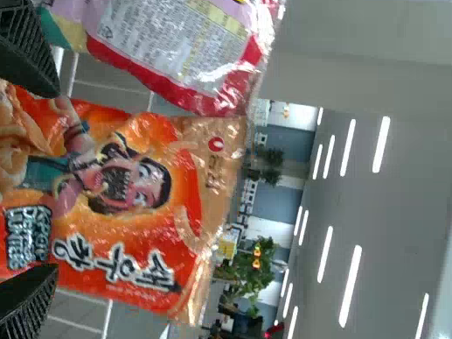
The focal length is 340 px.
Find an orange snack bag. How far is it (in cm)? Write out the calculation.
Position in the image: (114, 195)
Endpoints: (61, 286), (95, 105)
Size in the image = √((95 - 61)² + (286 - 105)²) = 184 px
True size ≈ 13.3 cm
Distance from the camera = focal length × true size / size in the image = 340 × 13.3 / 184 = 24.6 cm
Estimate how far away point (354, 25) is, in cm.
120.3
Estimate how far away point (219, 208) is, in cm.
25.2
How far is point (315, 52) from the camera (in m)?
1.266
